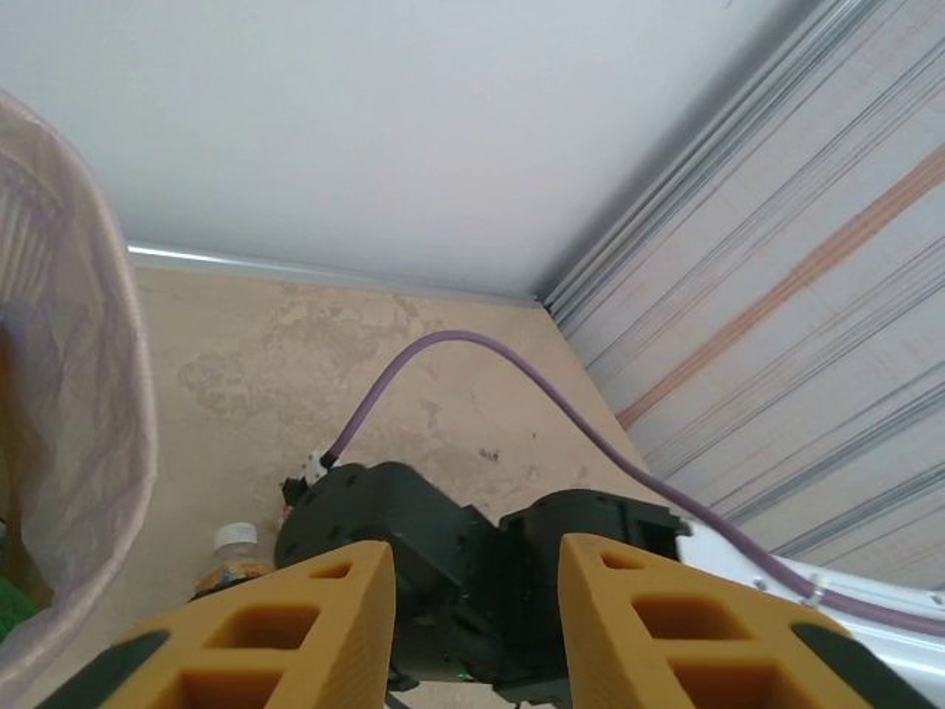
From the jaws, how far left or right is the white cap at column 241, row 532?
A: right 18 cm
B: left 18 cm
B
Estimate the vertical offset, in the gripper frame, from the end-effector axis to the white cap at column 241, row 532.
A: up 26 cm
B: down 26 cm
B
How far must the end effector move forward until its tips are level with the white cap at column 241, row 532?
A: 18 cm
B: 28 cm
B
